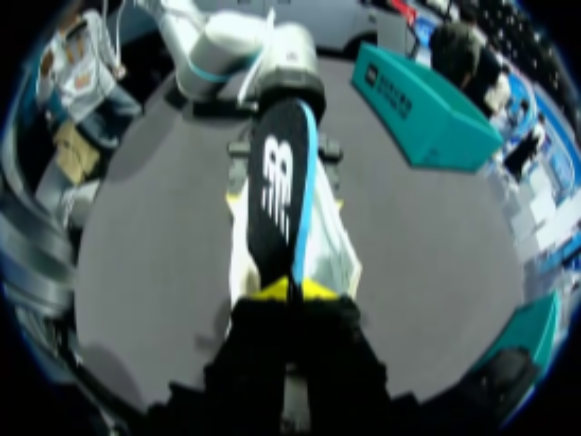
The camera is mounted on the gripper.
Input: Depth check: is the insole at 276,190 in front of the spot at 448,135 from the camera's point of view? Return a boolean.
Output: true
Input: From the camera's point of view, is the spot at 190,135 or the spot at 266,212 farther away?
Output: the spot at 190,135
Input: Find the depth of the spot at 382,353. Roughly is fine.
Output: 16 centimeters
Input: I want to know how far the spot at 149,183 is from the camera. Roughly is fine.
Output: 24 centimeters
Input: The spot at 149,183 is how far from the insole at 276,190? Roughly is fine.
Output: 26 centimeters
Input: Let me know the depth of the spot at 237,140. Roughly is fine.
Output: 30 centimeters
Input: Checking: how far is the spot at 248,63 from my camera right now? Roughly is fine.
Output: 24 centimeters
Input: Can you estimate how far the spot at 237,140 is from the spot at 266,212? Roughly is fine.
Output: 22 centimeters
